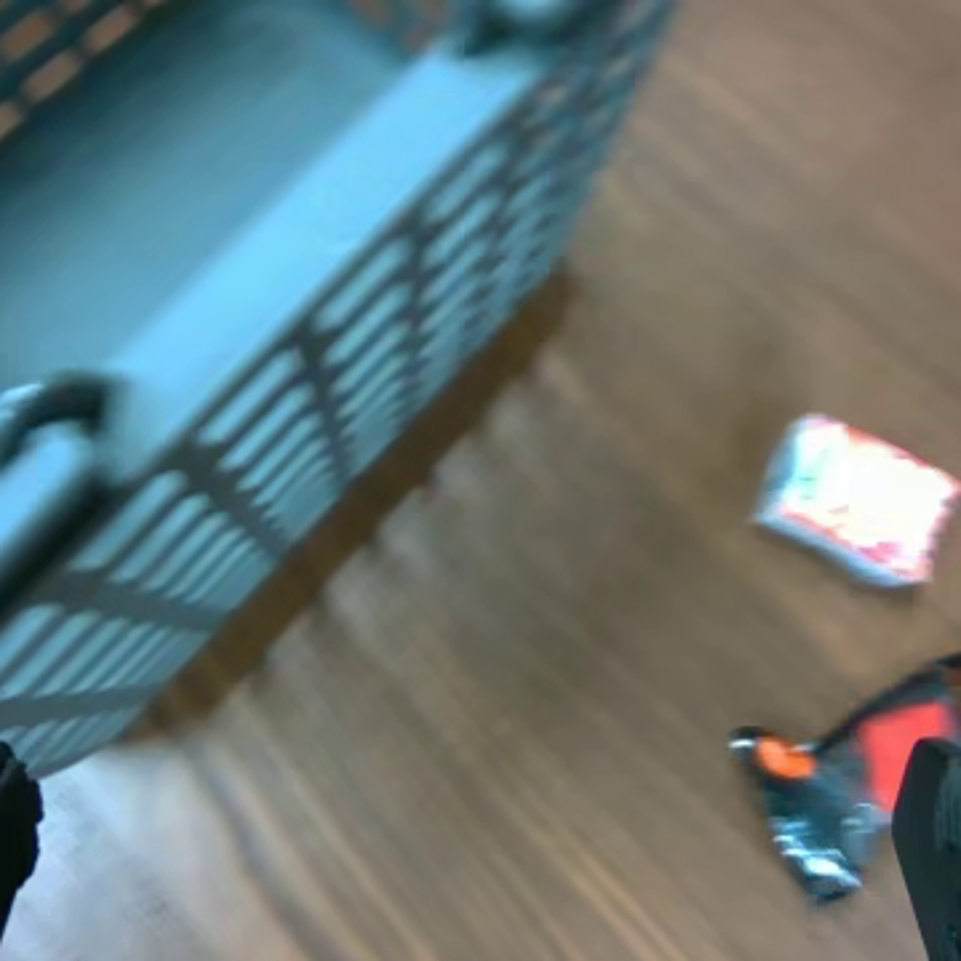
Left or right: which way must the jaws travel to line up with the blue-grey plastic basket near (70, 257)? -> Left
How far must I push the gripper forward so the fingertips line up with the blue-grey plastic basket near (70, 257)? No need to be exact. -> 33 centimeters
